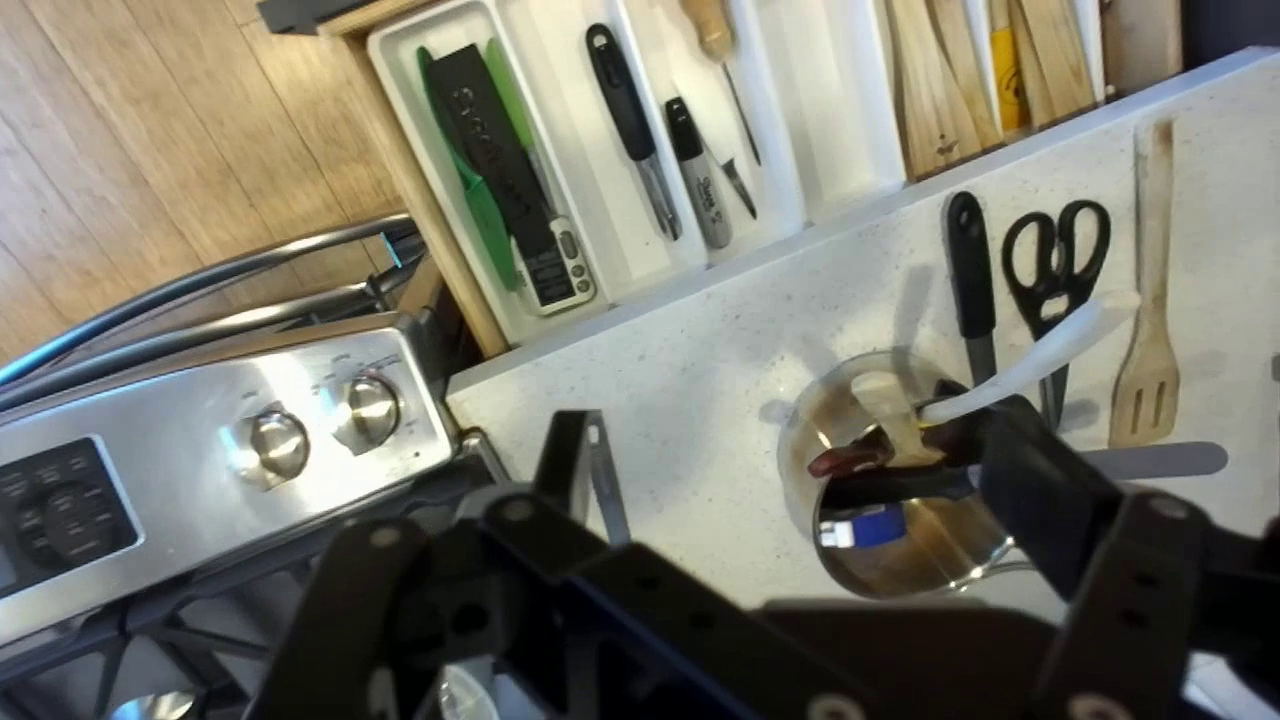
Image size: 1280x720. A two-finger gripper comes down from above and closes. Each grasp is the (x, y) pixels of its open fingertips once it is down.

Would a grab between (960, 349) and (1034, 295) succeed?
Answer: No

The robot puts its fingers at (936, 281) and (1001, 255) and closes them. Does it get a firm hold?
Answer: Yes

